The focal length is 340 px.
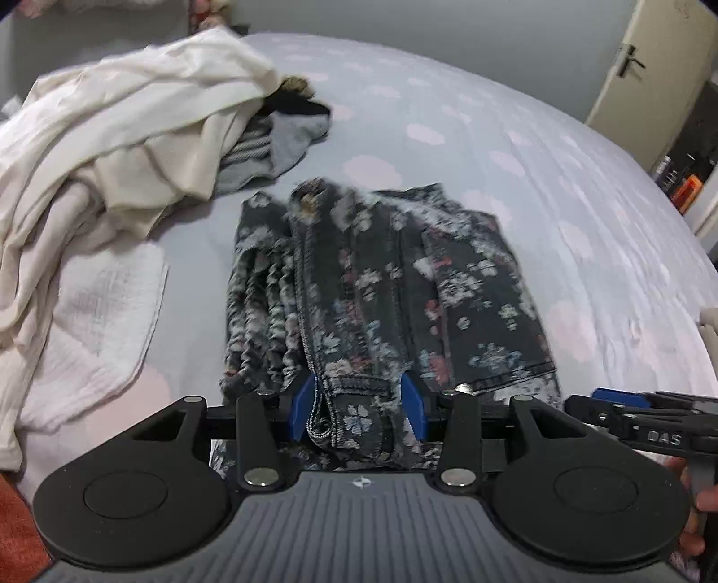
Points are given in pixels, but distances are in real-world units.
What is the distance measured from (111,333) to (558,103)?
6.807 feet

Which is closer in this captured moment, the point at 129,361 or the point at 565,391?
the point at 129,361

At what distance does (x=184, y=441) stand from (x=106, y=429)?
6.26 inches

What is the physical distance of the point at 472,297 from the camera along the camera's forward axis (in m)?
0.221

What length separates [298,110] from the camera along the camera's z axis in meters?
0.374

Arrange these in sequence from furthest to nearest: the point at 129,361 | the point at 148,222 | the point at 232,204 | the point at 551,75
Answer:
the point at 551,75 > the point at 232,204 > the point at 148,222 > the point at 129,361

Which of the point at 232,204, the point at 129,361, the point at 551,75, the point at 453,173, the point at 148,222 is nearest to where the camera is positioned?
the point at 129,361

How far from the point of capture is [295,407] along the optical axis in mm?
97

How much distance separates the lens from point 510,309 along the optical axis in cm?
22.5

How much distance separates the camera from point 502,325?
0.708 ft

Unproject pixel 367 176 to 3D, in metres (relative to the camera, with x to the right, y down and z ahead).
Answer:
(0.008, -0.143, 0.364)

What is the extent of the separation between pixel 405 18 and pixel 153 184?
173.1cm

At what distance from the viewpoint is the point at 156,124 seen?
0.218m

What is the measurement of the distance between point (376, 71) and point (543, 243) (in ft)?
1.928

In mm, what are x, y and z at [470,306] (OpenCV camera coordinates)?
(73, 3, 218)

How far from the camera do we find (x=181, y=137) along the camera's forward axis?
24.5 cm

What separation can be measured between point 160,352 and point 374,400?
14.7 centimetres

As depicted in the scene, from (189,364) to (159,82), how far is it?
264mm

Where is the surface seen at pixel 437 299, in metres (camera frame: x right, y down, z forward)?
(0.051, -0.002, 0.220)

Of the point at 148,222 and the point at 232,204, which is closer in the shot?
the point at 148,222

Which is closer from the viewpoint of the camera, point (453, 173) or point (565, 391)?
point (565, 391)

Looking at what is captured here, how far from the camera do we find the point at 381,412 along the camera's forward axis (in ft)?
0.576

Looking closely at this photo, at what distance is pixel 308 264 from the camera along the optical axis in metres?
0.208
